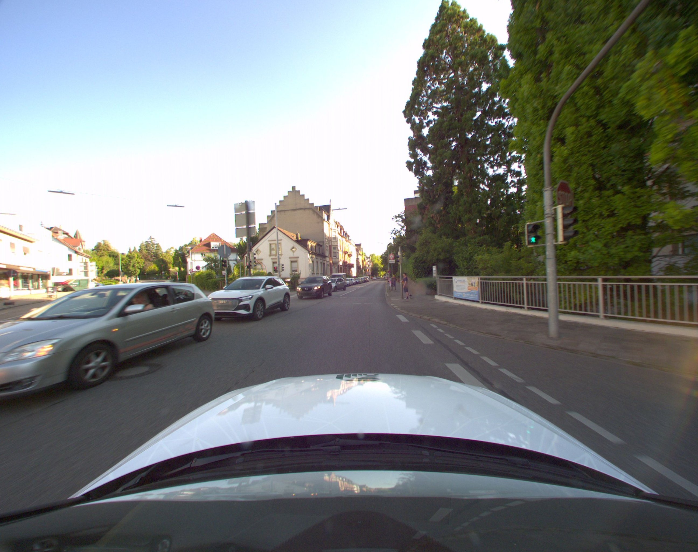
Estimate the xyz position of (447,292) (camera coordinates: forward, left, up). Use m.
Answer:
(13.93, -4.99, -0.95)

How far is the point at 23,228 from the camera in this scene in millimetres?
34515

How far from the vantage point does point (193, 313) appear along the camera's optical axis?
5.96m

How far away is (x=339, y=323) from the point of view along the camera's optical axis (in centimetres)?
853

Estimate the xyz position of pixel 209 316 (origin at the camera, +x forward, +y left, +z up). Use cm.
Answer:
(669, 369, -105)

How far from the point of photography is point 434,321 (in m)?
8.99

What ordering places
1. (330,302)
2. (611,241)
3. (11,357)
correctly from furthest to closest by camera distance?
(330,302) > (611,241) > (11,357)

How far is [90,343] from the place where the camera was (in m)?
3.71

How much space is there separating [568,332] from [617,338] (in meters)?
0.89

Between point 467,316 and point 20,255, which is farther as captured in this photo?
point 20,255

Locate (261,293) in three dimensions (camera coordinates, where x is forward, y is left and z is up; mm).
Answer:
(9691, 3428, -697)

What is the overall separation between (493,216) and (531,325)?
63.9 feet

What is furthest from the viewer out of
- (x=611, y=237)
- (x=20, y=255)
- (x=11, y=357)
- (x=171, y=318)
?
(x=20, y=255)

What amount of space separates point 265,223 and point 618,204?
5520cm

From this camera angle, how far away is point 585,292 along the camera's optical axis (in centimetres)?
789

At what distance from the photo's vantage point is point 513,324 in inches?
304

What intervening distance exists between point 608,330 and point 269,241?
137ft

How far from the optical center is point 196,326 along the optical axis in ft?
19.8

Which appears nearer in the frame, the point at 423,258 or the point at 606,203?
the point at 606,203

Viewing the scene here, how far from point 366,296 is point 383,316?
10768 millimetres

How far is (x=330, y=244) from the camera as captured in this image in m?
57.8

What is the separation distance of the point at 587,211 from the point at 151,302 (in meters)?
11.1
